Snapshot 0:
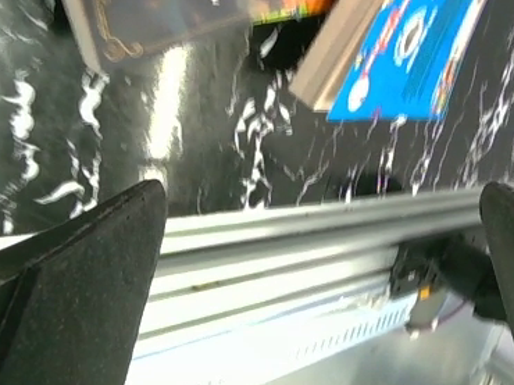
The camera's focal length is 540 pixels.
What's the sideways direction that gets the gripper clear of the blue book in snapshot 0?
left
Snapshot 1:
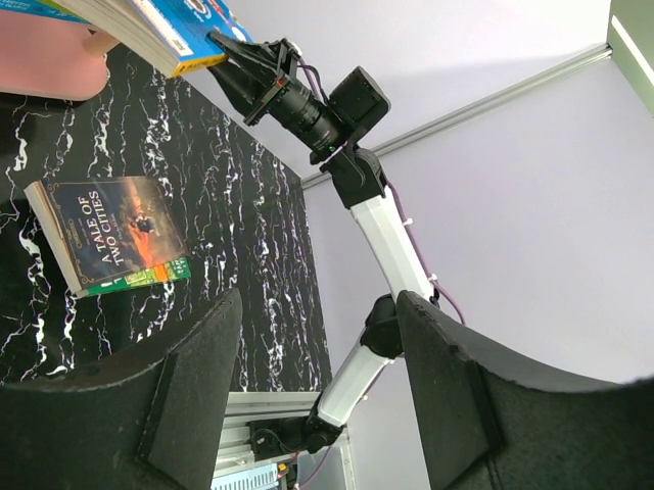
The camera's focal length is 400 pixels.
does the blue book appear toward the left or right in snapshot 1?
left
